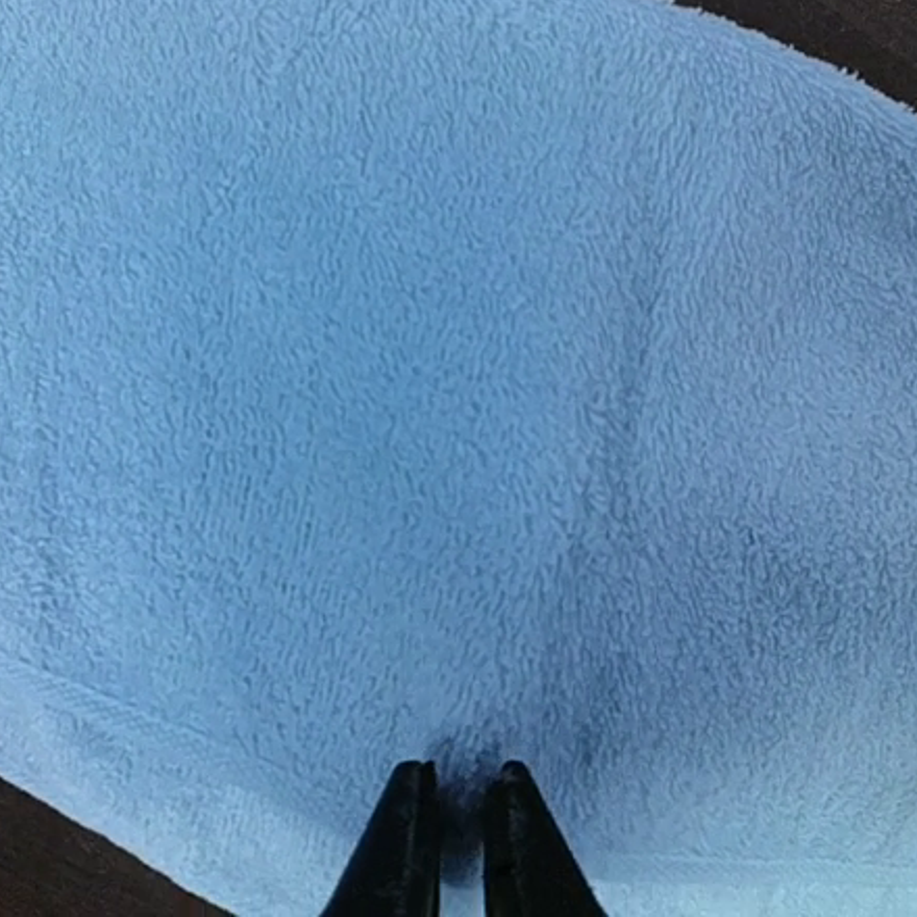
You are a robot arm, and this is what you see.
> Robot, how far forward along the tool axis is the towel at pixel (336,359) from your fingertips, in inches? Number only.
1.8
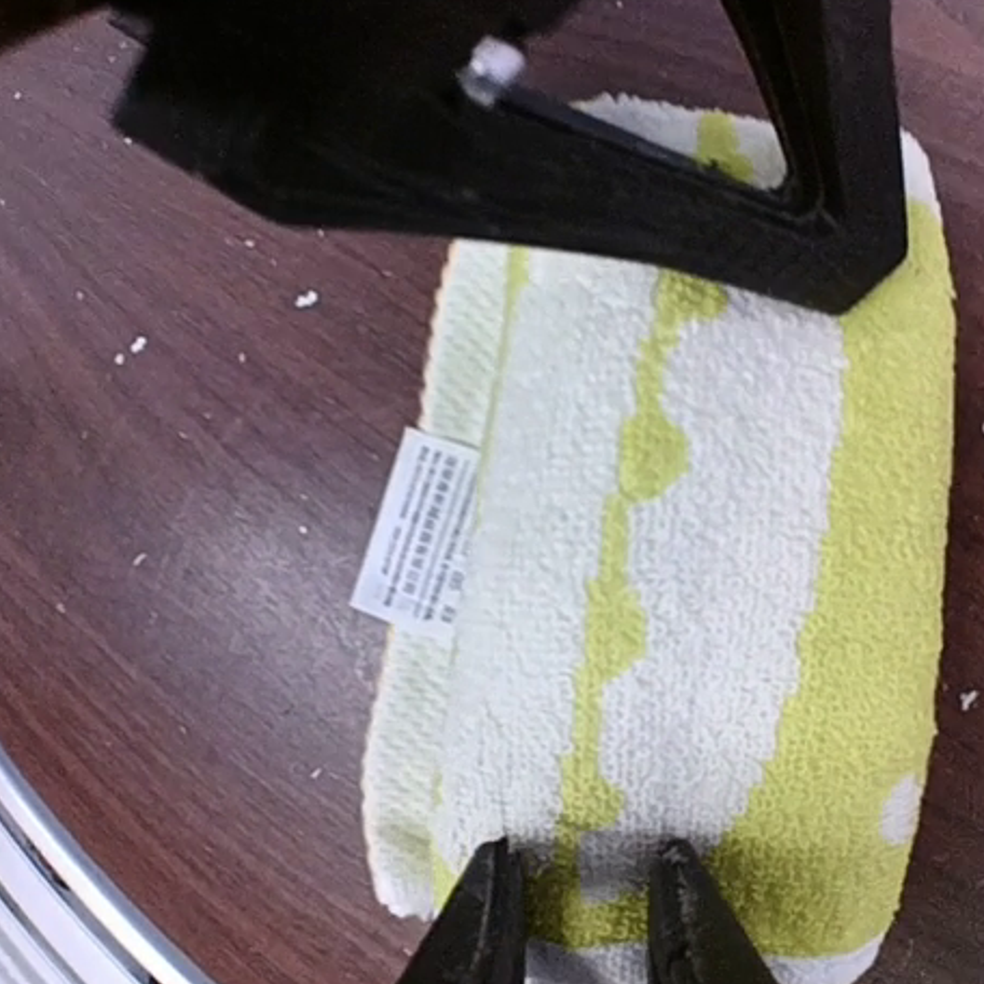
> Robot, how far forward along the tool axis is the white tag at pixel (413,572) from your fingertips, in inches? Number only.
1.6
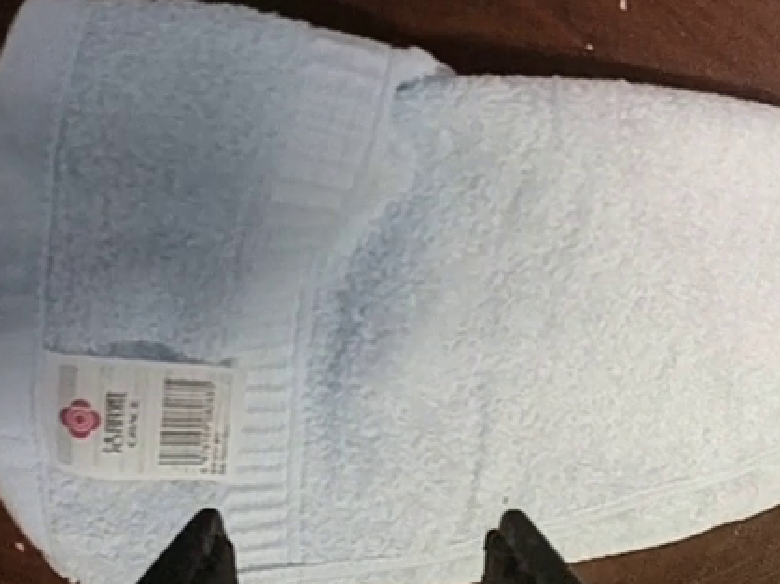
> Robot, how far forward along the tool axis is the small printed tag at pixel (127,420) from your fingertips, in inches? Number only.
1.7
